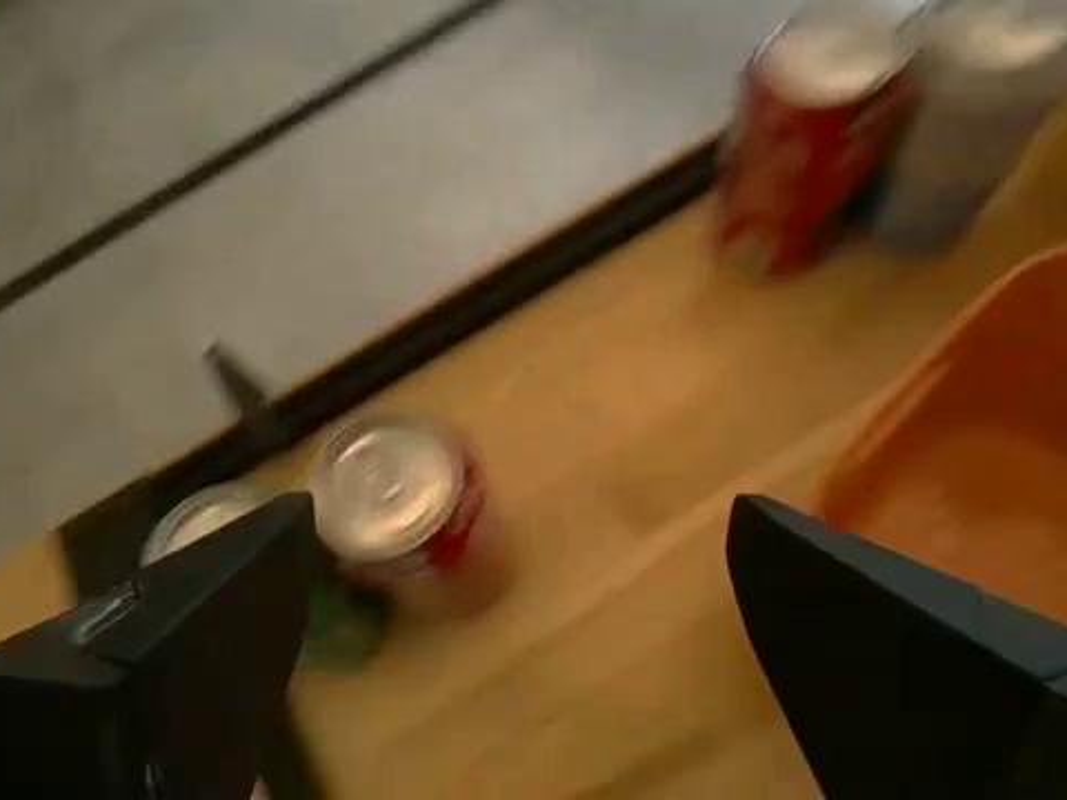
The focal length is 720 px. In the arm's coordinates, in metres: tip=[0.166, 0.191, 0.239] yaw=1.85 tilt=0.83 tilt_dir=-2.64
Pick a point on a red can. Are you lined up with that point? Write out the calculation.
Red can: pixel (394, 510)
Going straight down, the gripper lands at: (591, 682)
Error right in the image: about -0.059 m
Error up in the image: about 0.049 m
Image right, in the arm's axes = (cos(yaw), sin(yaw)) = (cos(1.85), sin(1.85)) = (-0.276, 0.961)
Image up, in the arm's axes = (-sin(yaw), cos(yaw)) = (-0.961, -0.276)
Move = error right * image right + error up * image up = -0.059 * (-0.276, 0.961) + 0.049 * (-0.961, -0.276) = (-0.031, -0.070) m
New position = tip + move = (0.166, 0.191) + (-0.031, -0.070) = (0.135, 0.121) m
Length of the move = sqrt((-0.031)^2 + (-0.070)^2) = 0.077 m
Lined up (within 0.02 m)? 0.077 >= 0.02, so no
